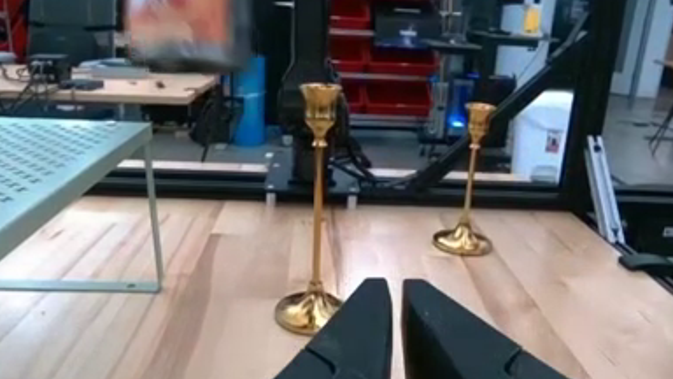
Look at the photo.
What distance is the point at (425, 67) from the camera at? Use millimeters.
Approx. 3439 mm
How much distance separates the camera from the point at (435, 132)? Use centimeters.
Approx. 360.7 cm
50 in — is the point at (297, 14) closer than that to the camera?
Yes
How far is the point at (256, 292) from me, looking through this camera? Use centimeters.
Approx. 51.6 cm
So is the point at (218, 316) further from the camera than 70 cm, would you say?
No
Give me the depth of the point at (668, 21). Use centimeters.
Approx. 382.3 cm
